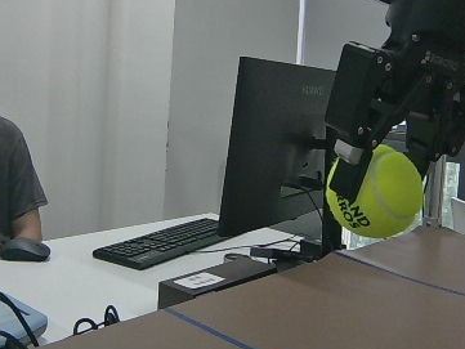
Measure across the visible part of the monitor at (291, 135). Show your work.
Physical size ≈ 31.2 cm
Edge pixels: (280, 222), (300, 66)
Size in pixels = √((300 − 280)² + (222 − 66)²) = 157 px
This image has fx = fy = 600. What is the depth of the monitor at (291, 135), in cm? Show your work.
Depth = focal length × physical size ÷ size in pixels = 600 × 31.2 ÷ 157 = 119.2 cm
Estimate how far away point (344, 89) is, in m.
0.366
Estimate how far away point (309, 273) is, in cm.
96.9
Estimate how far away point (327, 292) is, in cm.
88.3
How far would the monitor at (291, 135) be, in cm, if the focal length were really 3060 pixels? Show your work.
Depth = focal length × physical size ÷ size in pixels = 3060 × 31.2 ÷ 157 = 608.1 cm
